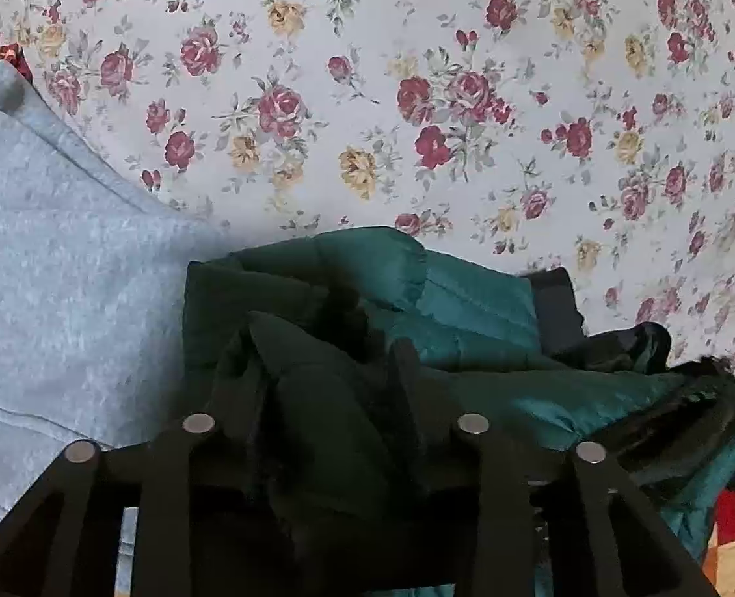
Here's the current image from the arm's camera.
How far off is the point at (392,263) from whoever took this picture? Round it. Tell me briefly.

Looks like 18 centimeters.

Could you tell me how far apart the point at (172,192) and the point at (392,263) really are? Round it. Tell me briefly.

14 centimeters or so.

how far away is the point at (106,38) from the point at (386,105)
Round it. Tell me briefly.

Best guess: 18 centimeters.

The point at (219,134) is further than the point at (229,333) by how much? Round it. Tell me briefly.

5 centimeters.

